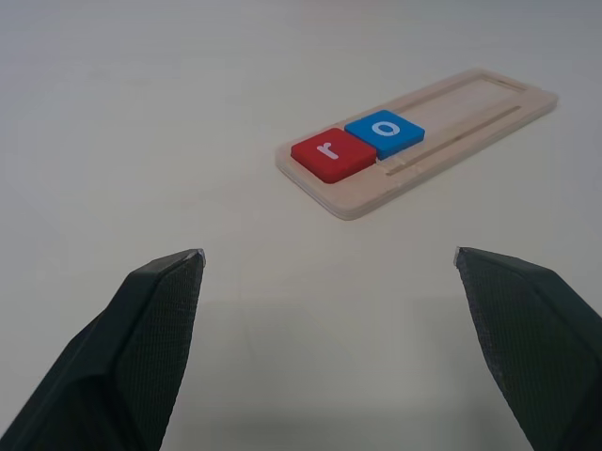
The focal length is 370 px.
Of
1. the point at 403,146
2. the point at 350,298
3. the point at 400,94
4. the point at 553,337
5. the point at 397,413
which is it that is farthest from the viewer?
the point at 400,94

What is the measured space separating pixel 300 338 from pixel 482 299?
53mm

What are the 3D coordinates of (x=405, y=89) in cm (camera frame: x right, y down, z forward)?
(6.8, -9.0, 23.7)

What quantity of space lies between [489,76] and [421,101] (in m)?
0.06

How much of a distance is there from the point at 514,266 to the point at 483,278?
1.1cm

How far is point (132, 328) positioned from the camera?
0.06m

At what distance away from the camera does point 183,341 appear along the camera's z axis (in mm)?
86

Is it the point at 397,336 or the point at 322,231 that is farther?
the point at 322,231

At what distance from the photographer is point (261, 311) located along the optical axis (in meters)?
0.12

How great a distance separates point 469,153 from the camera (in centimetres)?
18.3

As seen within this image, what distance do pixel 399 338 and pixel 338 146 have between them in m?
0.10

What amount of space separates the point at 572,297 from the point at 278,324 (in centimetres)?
7.8

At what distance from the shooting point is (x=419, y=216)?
0.518 feet

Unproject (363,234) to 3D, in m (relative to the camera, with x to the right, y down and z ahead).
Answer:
(0.026, 0.002, 0.153)

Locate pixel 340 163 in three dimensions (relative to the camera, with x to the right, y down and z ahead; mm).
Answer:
(19, -31, 171)

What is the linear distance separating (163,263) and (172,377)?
0.03 metres

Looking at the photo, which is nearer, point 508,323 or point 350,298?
point 508,323

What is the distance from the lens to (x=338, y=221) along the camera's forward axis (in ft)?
0.52

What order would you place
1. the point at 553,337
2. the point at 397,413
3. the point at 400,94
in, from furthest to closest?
1. the point at 400,94
2. the point at 397,413
3. the point at 553,337

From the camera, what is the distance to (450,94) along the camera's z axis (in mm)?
226

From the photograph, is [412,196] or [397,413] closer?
[397,413]

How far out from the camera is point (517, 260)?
0.277 feet

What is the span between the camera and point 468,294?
0.10 m
